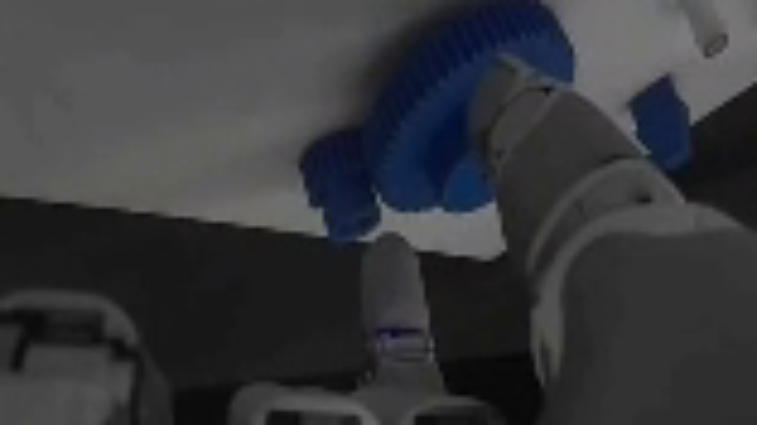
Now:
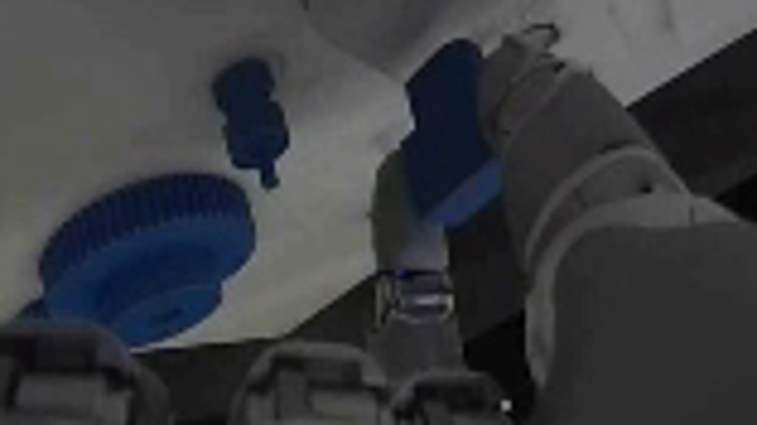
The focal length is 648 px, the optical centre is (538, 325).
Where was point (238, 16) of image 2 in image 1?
out of view
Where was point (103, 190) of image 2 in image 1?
out of view
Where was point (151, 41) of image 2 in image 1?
out of view
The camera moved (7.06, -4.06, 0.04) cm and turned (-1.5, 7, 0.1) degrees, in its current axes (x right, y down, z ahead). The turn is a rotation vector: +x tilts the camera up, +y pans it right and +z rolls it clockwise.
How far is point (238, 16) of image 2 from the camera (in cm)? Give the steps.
Same point in image 1: out of view, so can't triangulate
Estimated depth: about 11.2 cm
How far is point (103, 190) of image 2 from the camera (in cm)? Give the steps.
Same point in image 1: out of view, so can't triangulate
Estimated depth: about 13.3 cm
